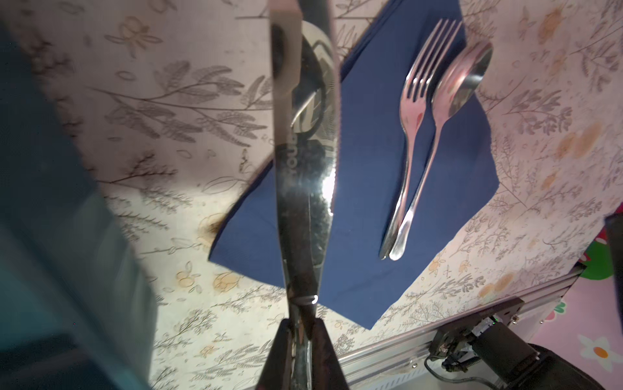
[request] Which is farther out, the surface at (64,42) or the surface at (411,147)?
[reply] The surface at (411,147) is the more distant one.
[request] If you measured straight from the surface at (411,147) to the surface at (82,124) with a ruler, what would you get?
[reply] It comes to 18.7 cm.
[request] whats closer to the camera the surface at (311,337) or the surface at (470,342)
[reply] The nearer one is the surface at (311,337).
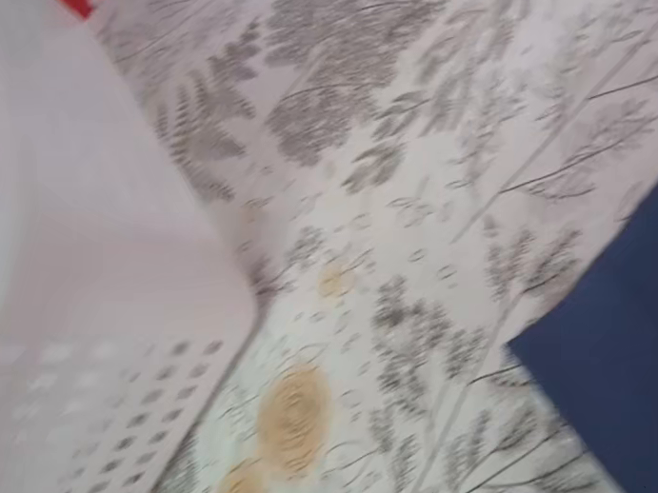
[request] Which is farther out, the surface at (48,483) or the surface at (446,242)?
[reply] The surface at (48,483) is the more distant one.
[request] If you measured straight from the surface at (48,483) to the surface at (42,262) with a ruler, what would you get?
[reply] It comes to 9.5 cm.
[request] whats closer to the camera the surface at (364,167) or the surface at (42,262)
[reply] The nearer one is the surface at (42,262).
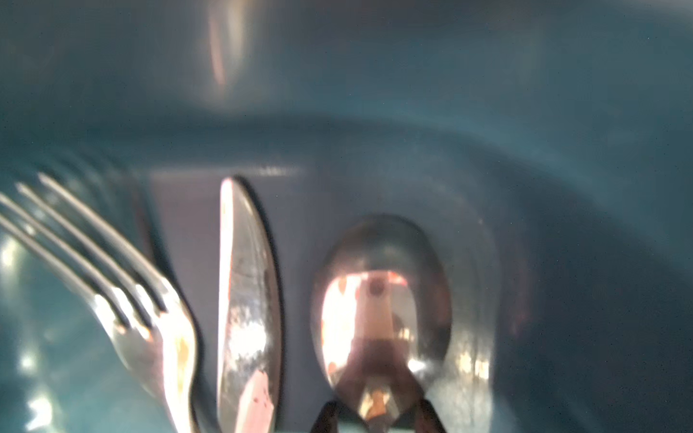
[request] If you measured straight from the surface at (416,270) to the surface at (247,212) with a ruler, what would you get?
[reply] It comes to 4.4 cm.
